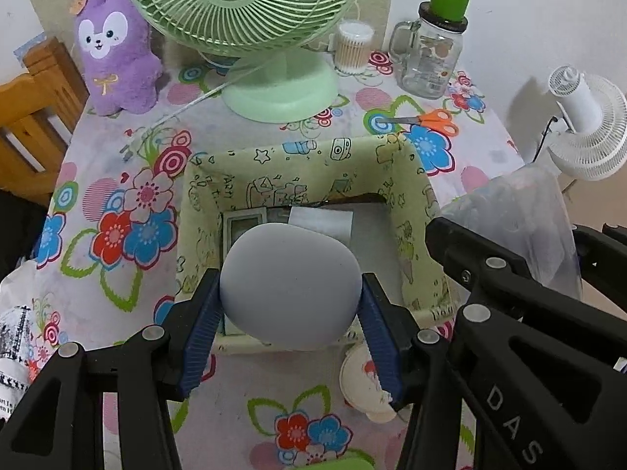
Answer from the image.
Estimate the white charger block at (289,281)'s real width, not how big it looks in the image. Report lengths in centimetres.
5.2
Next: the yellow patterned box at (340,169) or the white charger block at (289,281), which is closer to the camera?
white charger block
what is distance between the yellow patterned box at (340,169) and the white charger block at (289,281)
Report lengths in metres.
0.177
